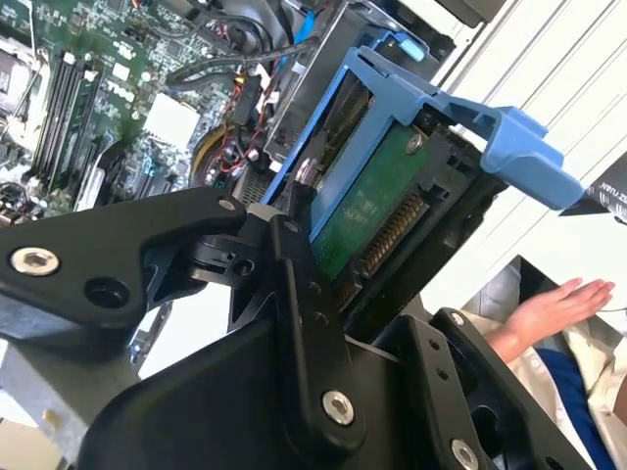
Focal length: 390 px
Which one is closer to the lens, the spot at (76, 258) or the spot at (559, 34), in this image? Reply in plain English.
In the comparison between the spot at (76, 258) and the spot at (559, 34), the closer to the camera is the spot at (76, 258).

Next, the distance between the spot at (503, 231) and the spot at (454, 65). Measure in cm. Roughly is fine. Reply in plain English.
The real-world distance between the spot at (503, 231) and the spot at (454, 65) is approximately 32cm.

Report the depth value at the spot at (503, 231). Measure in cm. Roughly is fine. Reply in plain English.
The range from the camera to the spot at (503, 231) is 49cm.

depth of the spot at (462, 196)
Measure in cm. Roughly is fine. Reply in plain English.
The range from the camera to the spot at (462, 196) is 9cm.

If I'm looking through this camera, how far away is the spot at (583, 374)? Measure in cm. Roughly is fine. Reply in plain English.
The spot at (583, 374) sits 78cm from the camera.

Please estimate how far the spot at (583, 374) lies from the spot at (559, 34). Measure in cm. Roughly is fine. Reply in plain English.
Straight-line distance, the spot at (583, 374) to the spot at (559, 34): 71cm.

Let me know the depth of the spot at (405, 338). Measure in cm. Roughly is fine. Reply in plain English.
In camera coordinates, the spot at (405, 338) has a depth of 10cm.

